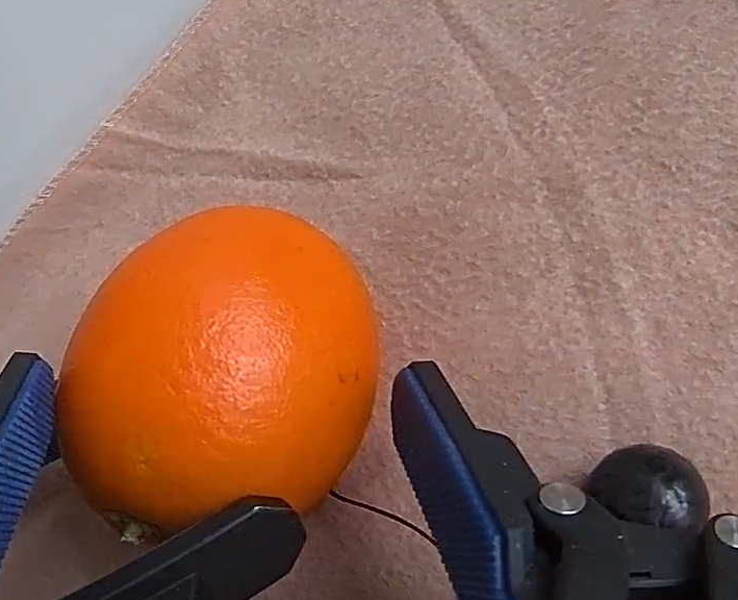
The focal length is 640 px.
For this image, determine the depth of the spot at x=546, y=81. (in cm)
15.7

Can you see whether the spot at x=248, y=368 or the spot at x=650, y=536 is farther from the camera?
spot at x=248, y=368

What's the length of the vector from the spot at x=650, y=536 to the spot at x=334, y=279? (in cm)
7.2

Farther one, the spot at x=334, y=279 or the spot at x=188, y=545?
spot at x=334, y=279

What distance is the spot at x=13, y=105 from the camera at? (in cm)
17.0

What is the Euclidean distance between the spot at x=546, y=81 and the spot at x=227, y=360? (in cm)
11.1

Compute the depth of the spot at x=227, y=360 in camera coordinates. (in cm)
10.2

